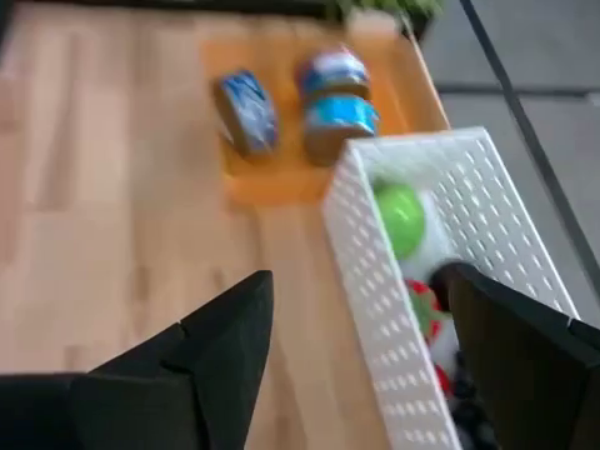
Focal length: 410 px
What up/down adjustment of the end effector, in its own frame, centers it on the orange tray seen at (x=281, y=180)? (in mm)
down: 43 millimeters
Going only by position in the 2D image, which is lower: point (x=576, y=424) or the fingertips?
point (x=576, y=424)
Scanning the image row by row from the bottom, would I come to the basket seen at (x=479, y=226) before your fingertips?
no
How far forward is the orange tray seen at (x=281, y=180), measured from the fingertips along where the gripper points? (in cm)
27.6 centimeters
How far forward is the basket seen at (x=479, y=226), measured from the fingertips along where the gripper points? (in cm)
28.6 centimeters
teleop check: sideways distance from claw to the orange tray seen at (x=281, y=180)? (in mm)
left: 58 millimeters
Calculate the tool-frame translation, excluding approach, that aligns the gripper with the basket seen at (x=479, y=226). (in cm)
right: 13.7 centimeters, then down: 9.3 centimeters
